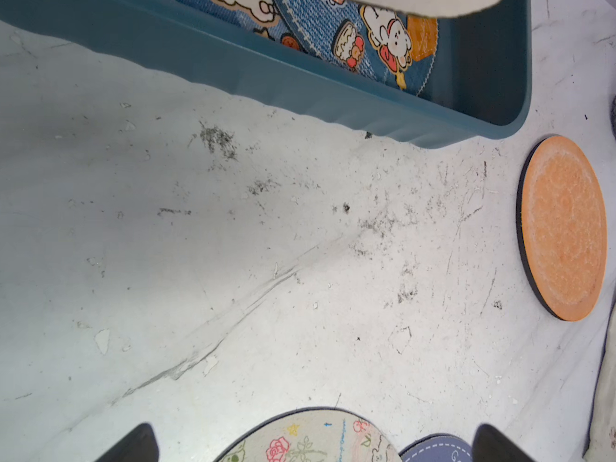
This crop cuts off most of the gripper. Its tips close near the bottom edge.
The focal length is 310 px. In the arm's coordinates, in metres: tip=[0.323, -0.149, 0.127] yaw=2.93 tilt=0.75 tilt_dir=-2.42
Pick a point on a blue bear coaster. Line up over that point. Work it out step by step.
Blue bear coaster: at (383, 44)
Spot straight below the gripper: (234, 372)
Error right in the image ≈ 0.098 m
Error up in the image ≈ 0.219 m
Image right, in the arm's axes = (cos(yaw), sin(yaw)) = (cos(2.93), sin(2.93)) = (-0.978, 0.210)
Image up, in the arm's axes = (-sin(yaw), cos(yaw)) = (-0.210, -0.978)
Move = error right × image right + error up × image up = 0.098 × (-0.978, 0.210) + 0.219 × (-0.210, -0.978) = (-0.142, -0.194) m
Goal = tip + move = (0.323, -0.149) + (-0.142, -0.194) = (0.181, -0.343) m
Length of the move = √((-0.142)² + (-0.194)²) = 0.240 m
Already lined up (within 0.02 m)? 0.240 ≥ 0.02, so no
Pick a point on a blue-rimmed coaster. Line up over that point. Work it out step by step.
Blue-rimmed coaster: at (244, 7)
Spot straight below the gripper: (234, 372)
Error right in the image ≈ -0.009 m (measured in the arm's xy plane; from this camera angle, the point appears right of the landing spot)
Error up in the image ≈ 0.193 m
Image right, in the arm's axes = (cos(yaw), sin(yaw)) = (cos(2.93), sin(2.93)) = (-0.978, 0.210)
Image up, in the arm's axes = (-sin(yaw), cos(yaw)) = (-0.210, -0.978)
Move = error right × image right + error up × image up = -0.009 × (-0.978, 0.210) + 0.193 × (-0.210, -0.978) = (-0.032, -0.191) m
Goal = tip + move = (0.323, -0.149) + (-0.032, -0.191) = (0.291, -0.340) m
Length of the move = √((-0.032)² + (-0.191)²) = 0.194 m
Already lined up (within 0.02 m)? 0.194 ≥ 0.02, so no
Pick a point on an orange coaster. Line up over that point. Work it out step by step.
Orange coaster: at (560, 195)
Spot straight below the gripper: (234, 372)
Error right in the image ≈ 0.395 m
Error up in the image ≈ 0.161 m
Image right, in the arm's axes = (cos(yaw), sin(yaw)) = (cos(2.93), sin(2.93)) = (-0.978, 0.210)
Image up, in the arm's axes = (-sin(yaw), cos(yaw)) = (-0.210, -0.978)
Move = error right × image right + error up × image up = 0.395 × (-0.978, 0.210) + 0.161 × (-0.210, -0.978) = (-0.420, -0.075) m
Goal = tip + move = (0.323, -0.149) + (-0.420, -0.075) = (-0.097, -0.224) m
Length of the move = √((-0.420)² + (-0.075)²) = 0.427 m
Already lined up (within 0.02 m)? 0.427 ≥ 0.02, so no
